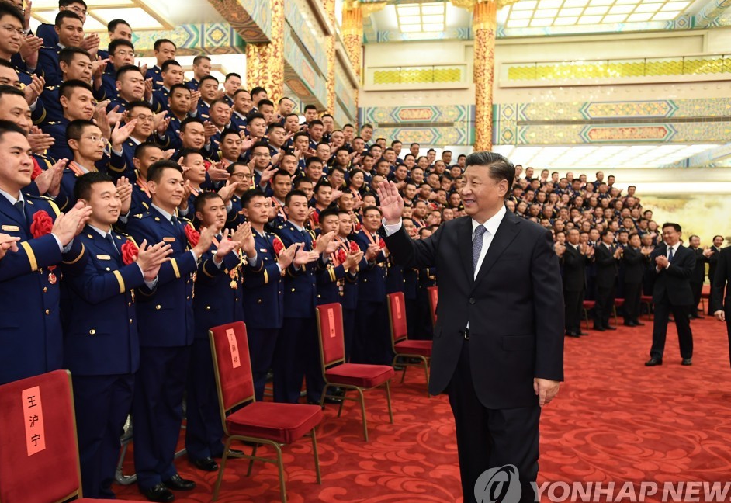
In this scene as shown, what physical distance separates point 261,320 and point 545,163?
14441 millimetres

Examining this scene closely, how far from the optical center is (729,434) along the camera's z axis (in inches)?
145

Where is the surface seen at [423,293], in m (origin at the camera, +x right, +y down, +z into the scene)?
(0.65, 0.47, 6.05)

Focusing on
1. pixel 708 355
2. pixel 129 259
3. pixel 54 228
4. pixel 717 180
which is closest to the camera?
pixel 54 228

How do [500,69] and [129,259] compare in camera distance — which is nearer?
[129,259]

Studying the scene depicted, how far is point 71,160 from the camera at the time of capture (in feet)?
9.03

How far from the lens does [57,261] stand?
184 cm

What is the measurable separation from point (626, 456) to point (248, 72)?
6.98m

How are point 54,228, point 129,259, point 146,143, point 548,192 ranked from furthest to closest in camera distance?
point 548,192 > point 146,143 > point 129,259 > point 54,228

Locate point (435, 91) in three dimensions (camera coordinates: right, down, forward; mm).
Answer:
(1827, -4171, 14161)

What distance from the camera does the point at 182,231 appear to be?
2739mm

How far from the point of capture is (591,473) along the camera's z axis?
2.96 meters

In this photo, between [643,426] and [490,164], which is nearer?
[490,164]

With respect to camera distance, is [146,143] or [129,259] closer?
[129,259]

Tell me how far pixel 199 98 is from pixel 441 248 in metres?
3.69

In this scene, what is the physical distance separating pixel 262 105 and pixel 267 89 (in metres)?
2.03

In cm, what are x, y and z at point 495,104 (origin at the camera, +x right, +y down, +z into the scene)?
(332, -376, 1392)

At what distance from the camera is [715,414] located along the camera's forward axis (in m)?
4.12

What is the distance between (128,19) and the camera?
8.18m

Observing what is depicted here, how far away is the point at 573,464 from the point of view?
3086mm

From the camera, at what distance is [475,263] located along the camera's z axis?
200cm

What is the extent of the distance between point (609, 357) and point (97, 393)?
18.6 feet

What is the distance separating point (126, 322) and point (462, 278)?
4.52 ft
